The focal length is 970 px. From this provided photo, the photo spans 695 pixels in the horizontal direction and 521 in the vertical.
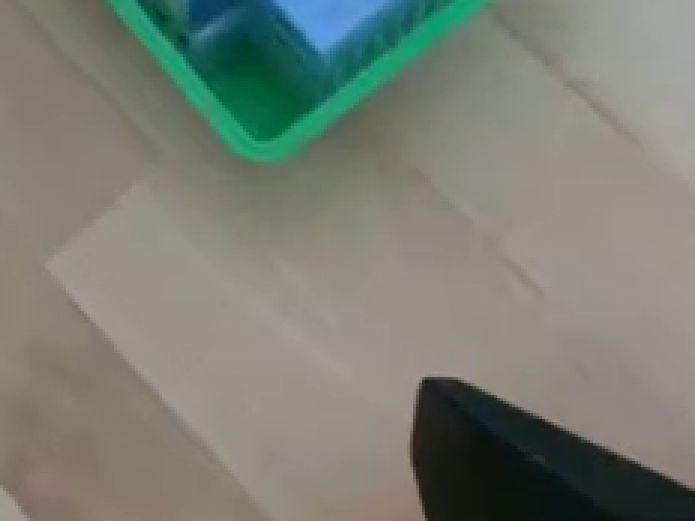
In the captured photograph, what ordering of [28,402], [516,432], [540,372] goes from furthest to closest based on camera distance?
[540,372]
[28,402]
[516,432]

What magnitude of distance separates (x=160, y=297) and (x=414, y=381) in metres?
0.07

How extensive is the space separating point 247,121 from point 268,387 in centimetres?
7.3

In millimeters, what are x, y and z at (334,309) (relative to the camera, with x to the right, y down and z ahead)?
(-4, 13, 268)

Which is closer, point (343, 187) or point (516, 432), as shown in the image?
point (516, 432)

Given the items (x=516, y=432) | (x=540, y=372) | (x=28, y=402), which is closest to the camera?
(x=516, y=432)

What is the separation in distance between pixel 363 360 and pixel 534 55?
0.322 feet

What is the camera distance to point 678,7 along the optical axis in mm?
297

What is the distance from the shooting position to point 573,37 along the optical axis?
0.956 feet

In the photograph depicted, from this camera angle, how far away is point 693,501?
0.273 feet

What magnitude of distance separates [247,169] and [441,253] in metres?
0.06

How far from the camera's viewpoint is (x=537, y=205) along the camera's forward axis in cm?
28.1

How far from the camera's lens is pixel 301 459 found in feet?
0.85

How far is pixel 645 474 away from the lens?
0.289ft

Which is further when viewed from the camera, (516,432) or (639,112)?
(639,112)

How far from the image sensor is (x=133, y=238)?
0.865 ft

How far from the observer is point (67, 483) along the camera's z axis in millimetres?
249

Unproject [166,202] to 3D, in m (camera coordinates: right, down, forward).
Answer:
(-0.050, -0.016, 0.267)

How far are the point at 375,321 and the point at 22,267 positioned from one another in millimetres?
97

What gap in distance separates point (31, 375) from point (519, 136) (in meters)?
0.15

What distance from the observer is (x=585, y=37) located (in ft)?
0.96

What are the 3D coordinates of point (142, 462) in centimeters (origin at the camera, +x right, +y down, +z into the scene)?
(-5.4, 5.3, 25.3)

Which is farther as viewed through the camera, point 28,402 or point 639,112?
point 639,112
